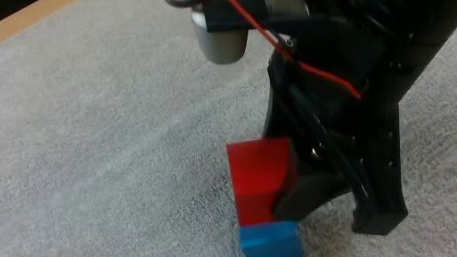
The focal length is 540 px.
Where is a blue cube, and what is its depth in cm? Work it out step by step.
Position in the image: (270, 244)
Edges: (240, 249), (300, 241)
Span in pixels = √((300 - 240)² + (249 - 241)²) = 61 px
Real span ≈ 4.0 cm
Distance = focal length × real span / span in pixels = 540 × 4.0 / 61 = 35.4 cm
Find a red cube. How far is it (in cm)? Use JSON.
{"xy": [259, 177], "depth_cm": 31.0}
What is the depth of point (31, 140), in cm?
49.3
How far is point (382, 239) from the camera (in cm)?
38.8
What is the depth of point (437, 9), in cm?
21.2
